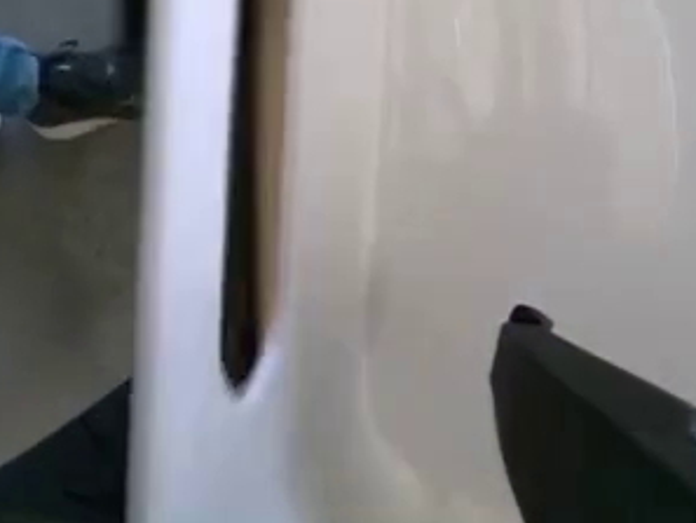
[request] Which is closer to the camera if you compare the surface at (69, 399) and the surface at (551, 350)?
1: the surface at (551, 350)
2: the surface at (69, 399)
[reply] 1
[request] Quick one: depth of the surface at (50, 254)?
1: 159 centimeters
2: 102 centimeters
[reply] 2
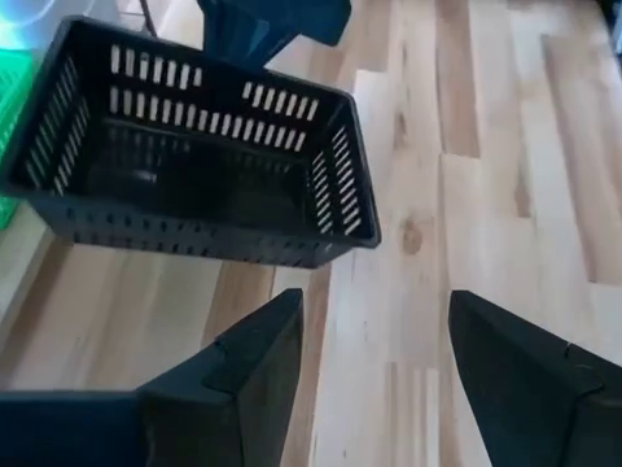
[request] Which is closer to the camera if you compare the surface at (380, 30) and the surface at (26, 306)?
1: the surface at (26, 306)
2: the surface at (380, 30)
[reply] 1
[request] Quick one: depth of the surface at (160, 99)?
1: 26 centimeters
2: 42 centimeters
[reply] 1
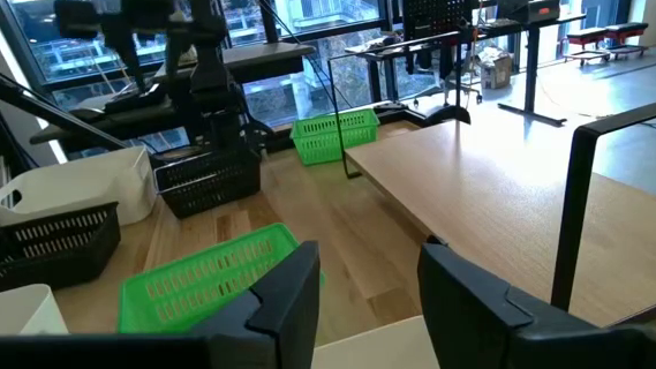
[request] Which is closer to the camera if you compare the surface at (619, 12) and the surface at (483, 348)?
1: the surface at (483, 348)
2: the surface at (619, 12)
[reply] 1
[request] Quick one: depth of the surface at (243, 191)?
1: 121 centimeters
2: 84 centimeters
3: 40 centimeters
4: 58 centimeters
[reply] 4
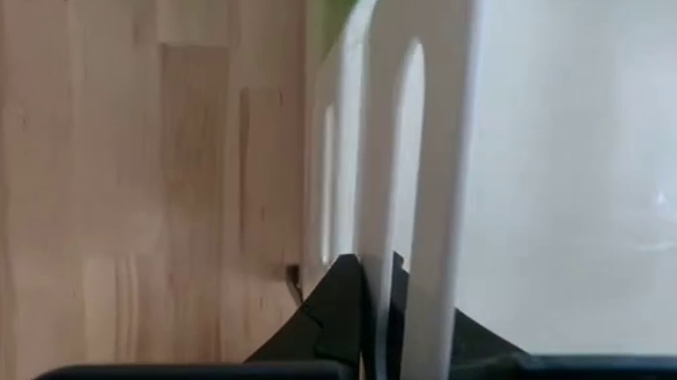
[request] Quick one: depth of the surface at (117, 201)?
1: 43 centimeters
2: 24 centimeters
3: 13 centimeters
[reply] 2
